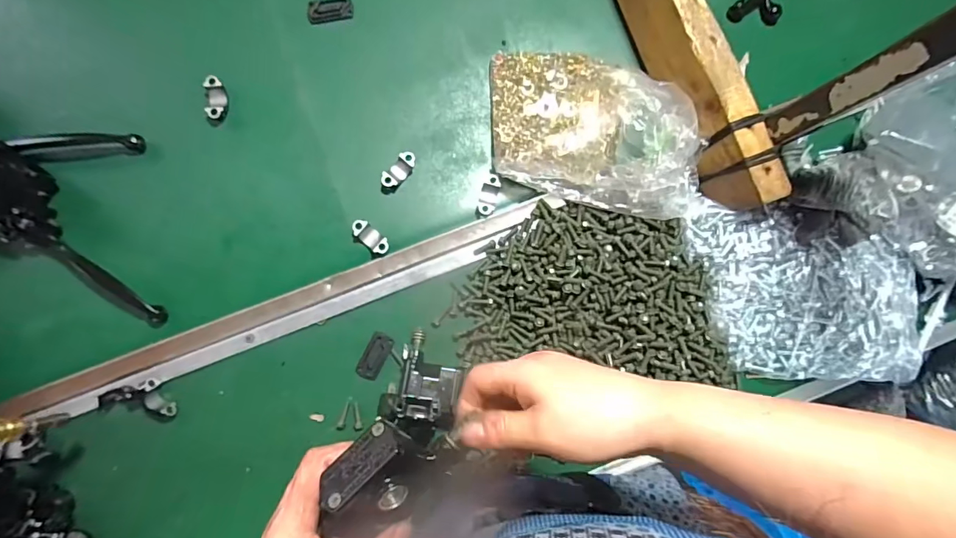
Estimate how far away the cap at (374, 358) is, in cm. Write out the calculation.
Edges: (387, 334), (364, 378)
True size ~ 5.2 cm
Apparent size = sqrt((387 - 364)**2 + (378 - 334)**2) = 50 px
Focal length ~ 460 px
Depth = focal length * true size / apparent size = 460 * 5.2 / 50 = 47.8 cm
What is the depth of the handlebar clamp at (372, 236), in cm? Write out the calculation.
Edges: (352, 223), (386, 253)
True size ~ 4.8 cm
Apparent size = sqrt((386 - 352)**2 + (253 - 223)**2) = 45 px
Depth = focal length * true size / apparent size = 460 * 4.8 / 45 = 49.1 cm
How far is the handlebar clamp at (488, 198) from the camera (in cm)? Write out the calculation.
Edges: (494, 174), (483, 217)
True size ~ 4.8 cm
Apparent size = sqrt((494 - 483)**2 + (217 - 174)**2) = 44 px
Depth = focal length * true size / apparent size = 460 * 4.8 / 44 = 50.2 cm
